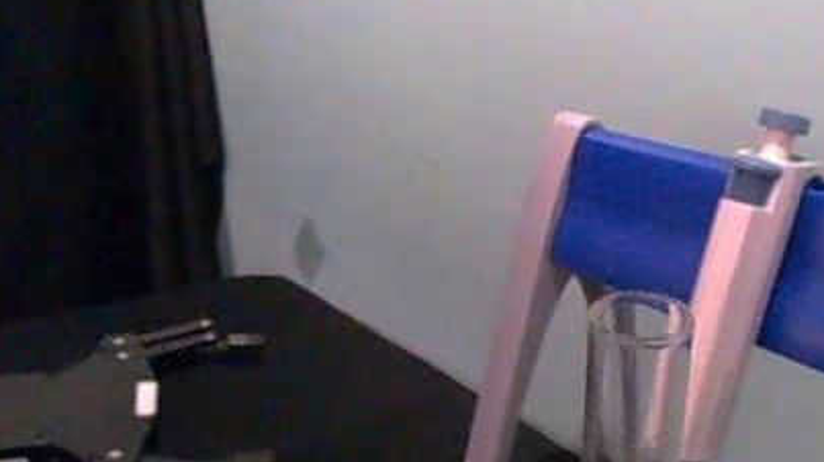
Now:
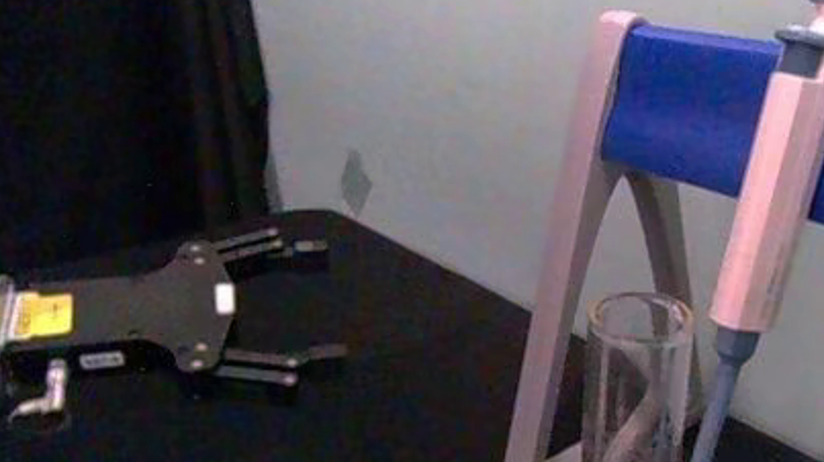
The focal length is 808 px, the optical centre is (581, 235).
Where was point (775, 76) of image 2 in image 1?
[724, 201]
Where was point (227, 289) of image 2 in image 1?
[150, 387]
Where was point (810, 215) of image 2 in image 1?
[759, 341]
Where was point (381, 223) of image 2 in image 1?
[332, 293]
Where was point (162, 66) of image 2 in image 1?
[116, 125]
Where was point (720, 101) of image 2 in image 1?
[671, 214]
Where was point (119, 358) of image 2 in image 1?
out of view
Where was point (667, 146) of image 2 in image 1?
[617, 256]
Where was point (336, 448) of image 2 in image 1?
out of view
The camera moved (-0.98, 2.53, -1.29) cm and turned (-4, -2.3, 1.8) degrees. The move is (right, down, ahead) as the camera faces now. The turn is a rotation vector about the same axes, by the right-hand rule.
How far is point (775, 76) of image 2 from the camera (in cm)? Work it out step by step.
Same point in image 1: (724, 201)
Lens distortion: small
Without the rotation = (724, 201) rotated by (4, 2.3, -1.8) degrees = (757, 139)
Parallax in y = 139 - 76 = 63 px
Pixels from centre = 139 - 235 = -96 px
Depth = (focal length × move down - pixels from centre × move ahead) / parallax = (808 × 2.53 - (-96) × (-1.29)) / 63 = (2044.24 - 123.84) / 63 = 1920.4 / 63 = 30.5 cm
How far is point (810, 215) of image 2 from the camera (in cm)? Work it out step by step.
Same point in image 1: (759, 341)
Lens distortion: small
Without the rotation = (759, 341) rotated by (4, 2.3, -1.8) degrees = (794, 279)
Parallax in y = 279 - 215 = 64 px
Pixels from centre = 279 - 235 = 44 px
Depth = (focal length × move down - pixels from centre × move ahead) / parallax = (808 × 2.53 - 44 × (-1.29)) / 64 = (2044.24 - (-56.76)) / 64 = 2101 / 64 = 32.8 cm
